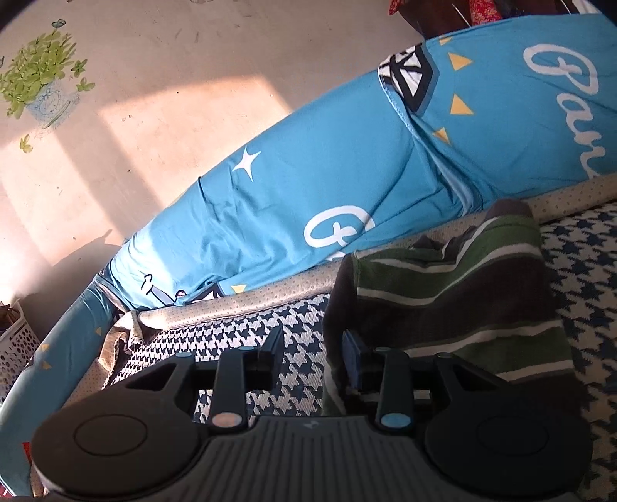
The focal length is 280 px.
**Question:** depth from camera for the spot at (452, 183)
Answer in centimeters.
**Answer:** 22.6 cm

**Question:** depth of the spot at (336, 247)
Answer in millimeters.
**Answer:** 296 mm

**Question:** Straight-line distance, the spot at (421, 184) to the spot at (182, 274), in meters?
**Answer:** 0.377 m

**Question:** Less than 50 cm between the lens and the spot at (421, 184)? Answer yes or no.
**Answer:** yes

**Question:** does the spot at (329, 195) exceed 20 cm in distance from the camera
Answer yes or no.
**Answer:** yes

